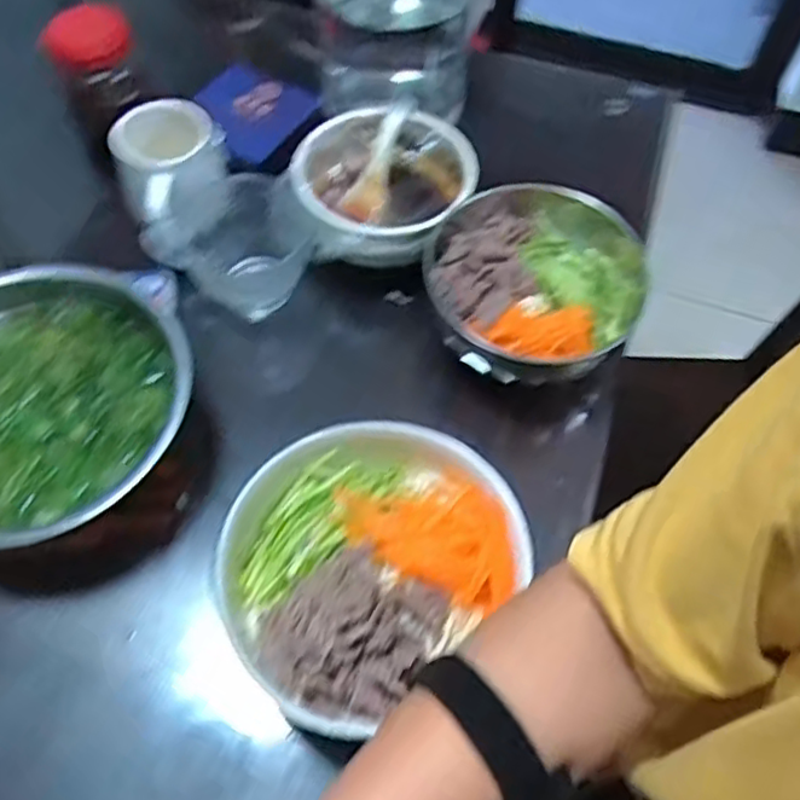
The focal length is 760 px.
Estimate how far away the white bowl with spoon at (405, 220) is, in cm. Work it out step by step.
Edge pixels: (287, 176), (479, 176)
Actual size across the line of sight ≈ 17.4 cm
Size in pixels = 479 − 287 = 192 px
Depth = focal length × actual size ÷ size in pixels = 760 × 17.4 ÷ 192 = 68.9 cm
